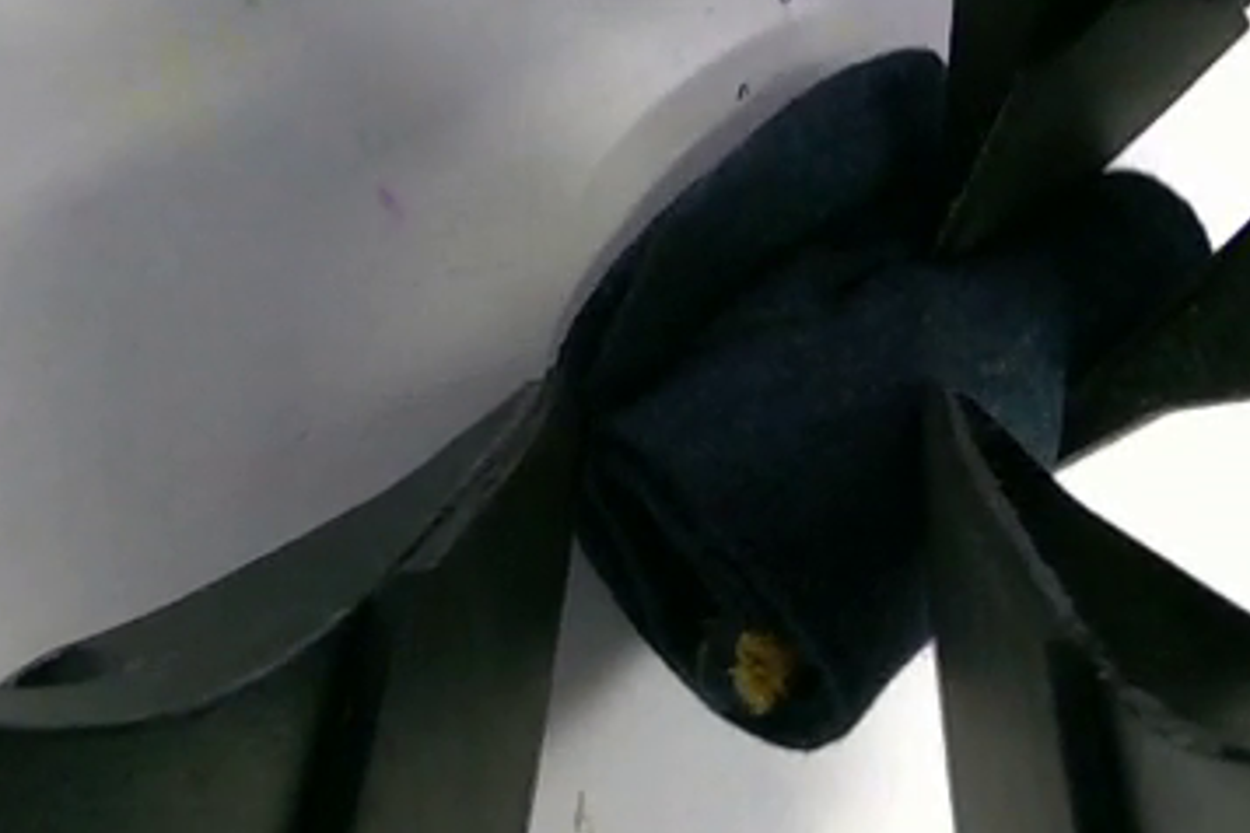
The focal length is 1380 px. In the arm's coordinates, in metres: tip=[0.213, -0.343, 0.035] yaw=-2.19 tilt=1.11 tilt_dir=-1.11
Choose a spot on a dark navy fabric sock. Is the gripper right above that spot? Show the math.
Dark navy fabric sock: pixel (754, 355)
Spot straight below the gripper: (736, 401)
Offset right in the image ~ 0.006 m
Offset up in the image ~ 0.005 m
Image right, in the arm's axes = (cos(yaw), sin(yaw)) = (cos(-2.19), sin(-2.19)) = (-0.580, -0.814)
Image up, in the arm's axes = (-sin(yaw), cos(yaw)) = (0.814, -0.580)
Move = offset right * image right + offset up * image up = 0.006 * (-0.580, -0.814) + 0.005 * (0.814, -0.580) = (0.001, -0.008) m
New position = tip + move = (0.213, -0.343) + (0.001, -0.008) = (0.214, -0.351) m
Length of the move = sqrt(0.001**2 + (-0.008)**2) = 0.008 m
Lined up (within 0.02 m)? 0.008 < 0.02, so yes
